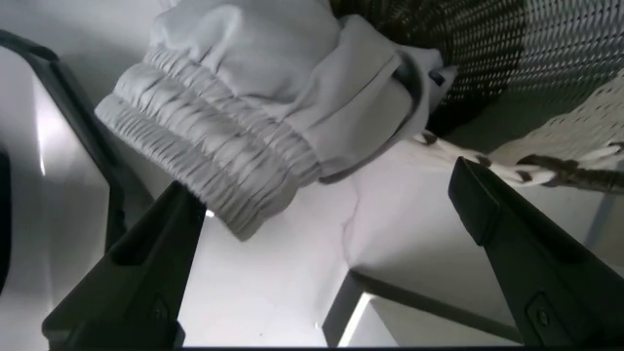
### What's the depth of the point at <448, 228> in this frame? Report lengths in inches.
~28.3 inches

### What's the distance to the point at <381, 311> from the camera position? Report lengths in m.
~0.575 meters

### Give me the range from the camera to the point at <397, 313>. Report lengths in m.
~0.584 meters

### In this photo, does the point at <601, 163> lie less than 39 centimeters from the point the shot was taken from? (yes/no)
yes

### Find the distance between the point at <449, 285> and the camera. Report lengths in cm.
~74.9 centimeters

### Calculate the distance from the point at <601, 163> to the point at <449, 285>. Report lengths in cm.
~64.1 centimeters

